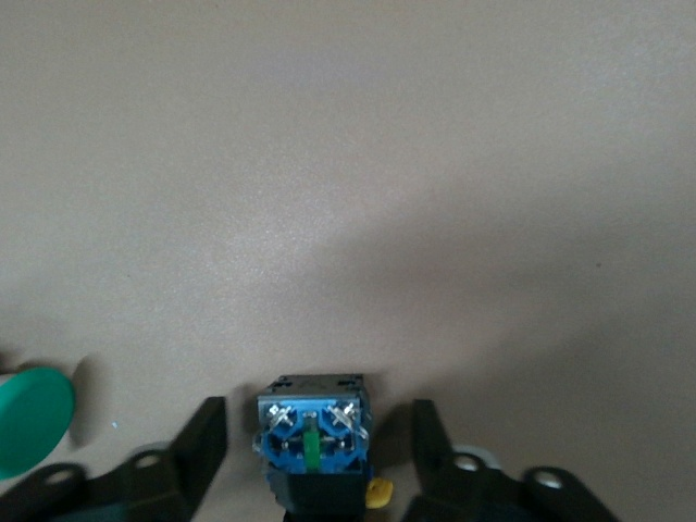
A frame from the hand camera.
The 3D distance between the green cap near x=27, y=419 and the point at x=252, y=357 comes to 79mm.
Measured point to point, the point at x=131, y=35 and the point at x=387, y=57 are 103mm apart.
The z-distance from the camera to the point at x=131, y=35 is 166mm.
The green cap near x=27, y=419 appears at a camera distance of 145mm.
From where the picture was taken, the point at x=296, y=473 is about 126mm away.
